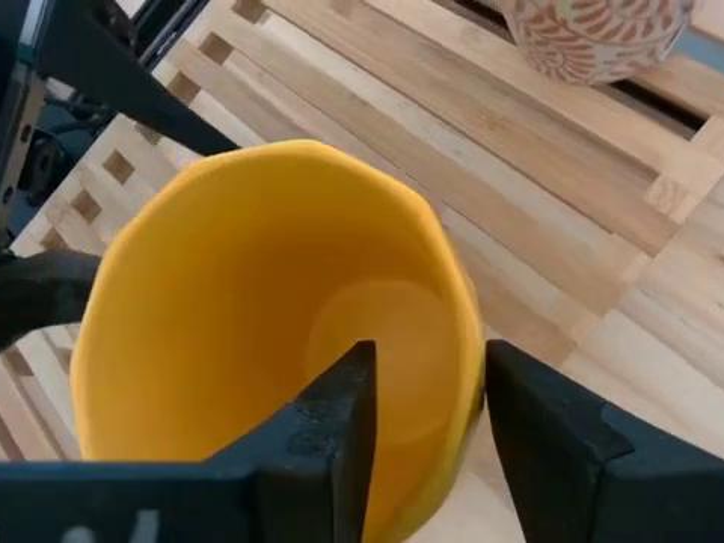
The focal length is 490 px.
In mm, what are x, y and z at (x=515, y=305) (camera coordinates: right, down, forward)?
(56, 13, 176)

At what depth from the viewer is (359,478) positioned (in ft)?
0.264

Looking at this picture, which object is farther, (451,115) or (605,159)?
(451,115)

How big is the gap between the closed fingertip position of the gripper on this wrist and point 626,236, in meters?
0.102

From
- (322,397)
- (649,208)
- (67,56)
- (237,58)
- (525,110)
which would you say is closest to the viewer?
(322,397)

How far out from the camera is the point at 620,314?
0.314 metres

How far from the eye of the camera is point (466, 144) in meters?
0.198

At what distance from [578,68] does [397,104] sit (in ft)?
0.249

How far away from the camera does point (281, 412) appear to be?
0.234 feet

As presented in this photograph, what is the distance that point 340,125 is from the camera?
223mm

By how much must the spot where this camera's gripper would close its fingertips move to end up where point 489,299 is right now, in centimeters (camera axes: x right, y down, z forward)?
(3.0, -0.9, 7.2)

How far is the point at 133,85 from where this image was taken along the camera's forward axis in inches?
5.95

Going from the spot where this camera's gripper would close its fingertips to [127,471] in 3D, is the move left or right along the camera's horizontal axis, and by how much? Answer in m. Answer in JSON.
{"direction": "left", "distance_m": 0.034}

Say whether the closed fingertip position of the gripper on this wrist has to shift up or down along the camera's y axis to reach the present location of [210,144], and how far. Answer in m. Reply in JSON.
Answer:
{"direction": "up", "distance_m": 0.062}

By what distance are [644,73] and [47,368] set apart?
11.68 inches

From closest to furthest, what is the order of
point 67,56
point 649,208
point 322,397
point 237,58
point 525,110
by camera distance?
1. point 322,397
2. point 67,56
3. point 649,208
4. point 525,110
5. point 237,58

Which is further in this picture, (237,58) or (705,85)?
(237,58)

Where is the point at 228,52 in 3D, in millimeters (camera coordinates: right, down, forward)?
(-68, -113, 255)

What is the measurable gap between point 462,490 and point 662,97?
0.868ft

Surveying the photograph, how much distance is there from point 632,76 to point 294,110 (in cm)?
14.4

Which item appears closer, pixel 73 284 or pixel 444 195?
pixel 73 284

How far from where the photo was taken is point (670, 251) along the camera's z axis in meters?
0.312

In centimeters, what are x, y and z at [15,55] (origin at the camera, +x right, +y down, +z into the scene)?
(-9.7, -6.1, 14.3)

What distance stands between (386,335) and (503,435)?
0.211ft

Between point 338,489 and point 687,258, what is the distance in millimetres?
328

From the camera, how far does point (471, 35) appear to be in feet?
0.677

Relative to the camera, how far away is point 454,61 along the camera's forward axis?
0.679ft
